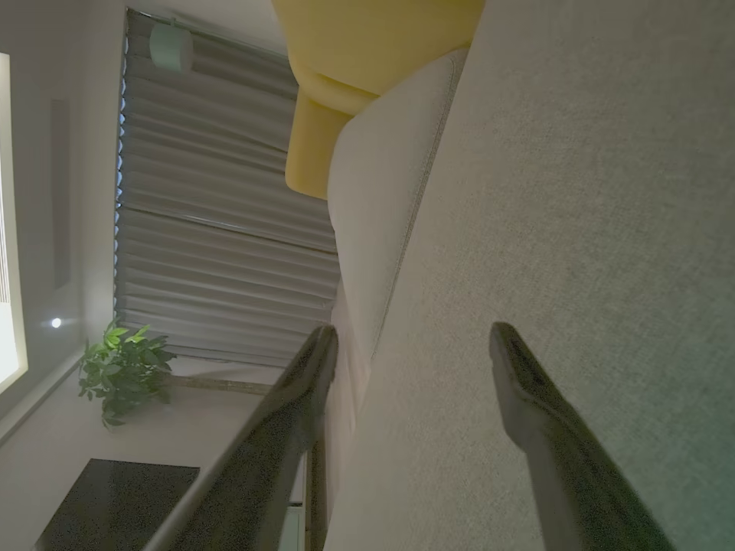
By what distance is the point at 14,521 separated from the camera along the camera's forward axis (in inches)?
87.20

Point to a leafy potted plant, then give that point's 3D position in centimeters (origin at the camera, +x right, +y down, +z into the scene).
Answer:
(122, 370), at (-193.2, 76.0, 311.0)

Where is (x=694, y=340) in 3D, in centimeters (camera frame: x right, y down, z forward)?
(9.6, 1.9, 9.8)

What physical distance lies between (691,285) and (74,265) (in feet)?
14.738

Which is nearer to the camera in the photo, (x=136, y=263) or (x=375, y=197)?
(x=375, y=197)

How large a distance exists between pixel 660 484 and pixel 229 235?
13.022 ft

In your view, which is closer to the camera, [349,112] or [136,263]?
[349,112]

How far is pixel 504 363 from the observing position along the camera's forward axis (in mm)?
87

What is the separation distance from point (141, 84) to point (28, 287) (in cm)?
183.3

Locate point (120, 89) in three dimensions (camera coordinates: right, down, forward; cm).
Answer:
(-198.1, -149.8, 331.8)

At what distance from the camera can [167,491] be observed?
2.510 metres

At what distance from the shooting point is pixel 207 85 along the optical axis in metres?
3.388

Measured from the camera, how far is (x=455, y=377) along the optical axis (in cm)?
21.8

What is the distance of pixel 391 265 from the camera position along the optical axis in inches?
24.09

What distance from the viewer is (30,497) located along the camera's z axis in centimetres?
237.0

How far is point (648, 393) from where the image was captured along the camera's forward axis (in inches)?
4.26

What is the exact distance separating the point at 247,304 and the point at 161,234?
993 mm

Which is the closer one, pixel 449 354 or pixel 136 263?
pixel 449 354
